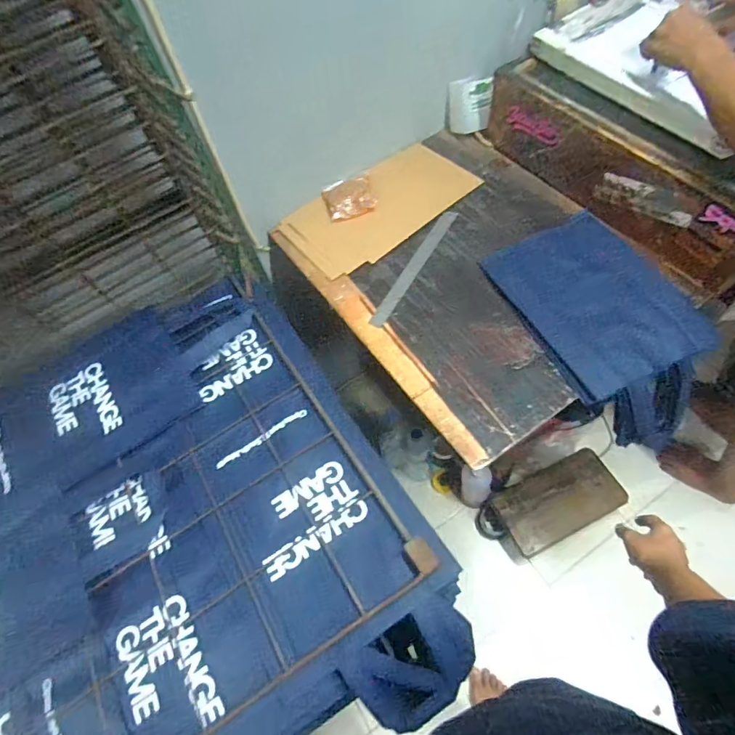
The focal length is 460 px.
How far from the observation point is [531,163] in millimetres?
1021

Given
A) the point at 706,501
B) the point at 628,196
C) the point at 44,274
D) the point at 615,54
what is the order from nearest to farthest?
the point at 44,274 → the point at 628,196 → the point at 615,54 → the point at 706,501

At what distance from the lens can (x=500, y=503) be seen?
132.5cm

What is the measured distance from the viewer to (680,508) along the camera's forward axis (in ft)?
4.647

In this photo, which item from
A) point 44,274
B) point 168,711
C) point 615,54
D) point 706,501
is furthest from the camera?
point 706,501

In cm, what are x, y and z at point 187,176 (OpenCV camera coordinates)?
(-27.1, -28.8, 69.9)

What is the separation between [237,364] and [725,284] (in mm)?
834

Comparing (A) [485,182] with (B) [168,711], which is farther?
(A) [485,182]

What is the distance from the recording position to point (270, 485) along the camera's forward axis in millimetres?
643

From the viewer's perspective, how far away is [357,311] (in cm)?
88.8

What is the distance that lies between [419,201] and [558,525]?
3.291 ft

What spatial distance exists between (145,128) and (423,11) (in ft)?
2.606

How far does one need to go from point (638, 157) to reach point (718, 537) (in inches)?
46.94

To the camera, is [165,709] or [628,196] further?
[628,196]

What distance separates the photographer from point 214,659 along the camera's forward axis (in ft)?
1.817

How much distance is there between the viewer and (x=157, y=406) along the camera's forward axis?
2.418 feet

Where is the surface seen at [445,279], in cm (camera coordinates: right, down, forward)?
(15.3, -17.1, 90.7)

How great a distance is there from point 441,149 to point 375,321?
1.705 ft

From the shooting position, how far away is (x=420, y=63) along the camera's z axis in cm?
116.0

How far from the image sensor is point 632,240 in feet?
2.911

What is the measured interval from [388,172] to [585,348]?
580 millimetres

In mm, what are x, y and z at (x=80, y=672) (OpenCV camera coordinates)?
(-350, 372, 565)
